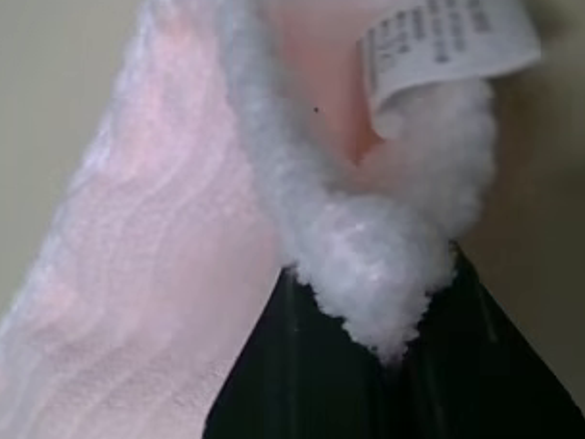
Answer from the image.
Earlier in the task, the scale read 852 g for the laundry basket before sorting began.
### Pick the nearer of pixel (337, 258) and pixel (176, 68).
Pixel (337, 258)

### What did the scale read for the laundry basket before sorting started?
852 g

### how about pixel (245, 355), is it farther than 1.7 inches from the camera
Yep

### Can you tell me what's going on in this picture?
Two dark gripper fingers are holding the edge of a soft, pale pink and white fabric item that has a printed tag, against a plain beige background.

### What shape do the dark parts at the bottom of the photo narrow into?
Tapered, pointed wedges

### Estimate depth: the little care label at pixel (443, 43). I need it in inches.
3.9 inches

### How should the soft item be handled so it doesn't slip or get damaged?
Pinch the fabric firmly but gently

